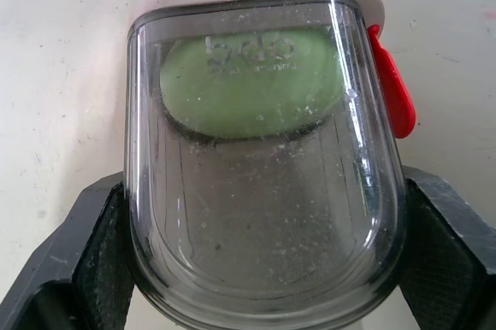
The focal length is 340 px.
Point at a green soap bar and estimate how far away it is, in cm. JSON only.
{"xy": [244, 85], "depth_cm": 8.4}
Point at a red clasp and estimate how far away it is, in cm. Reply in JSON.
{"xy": [396, 85], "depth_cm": 10.2}
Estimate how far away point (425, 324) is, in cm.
7.2
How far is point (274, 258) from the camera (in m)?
0.073
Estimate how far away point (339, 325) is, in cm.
7.0
